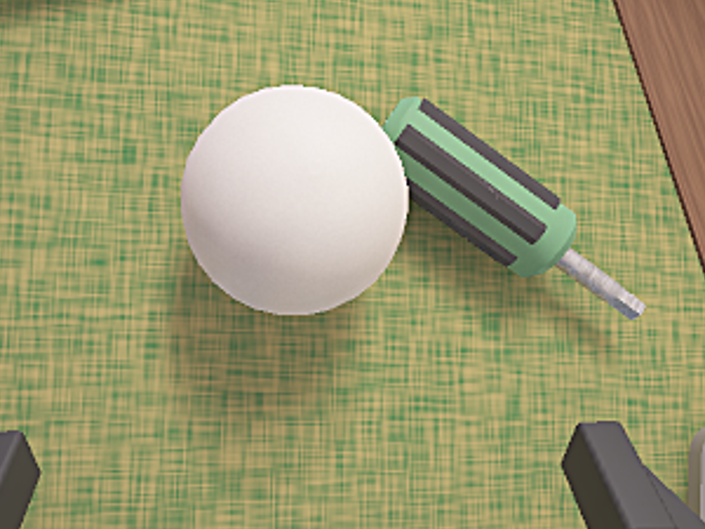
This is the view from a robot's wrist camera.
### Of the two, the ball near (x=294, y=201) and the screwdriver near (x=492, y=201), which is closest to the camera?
the ball

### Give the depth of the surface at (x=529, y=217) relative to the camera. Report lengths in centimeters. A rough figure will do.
17 centimeters

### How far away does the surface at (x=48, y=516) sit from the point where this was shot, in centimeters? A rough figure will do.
15 centimeters

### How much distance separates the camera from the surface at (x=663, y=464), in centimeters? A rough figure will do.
20 centimeters

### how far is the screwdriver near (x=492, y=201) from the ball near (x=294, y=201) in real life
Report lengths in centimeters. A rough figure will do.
7 centimeters

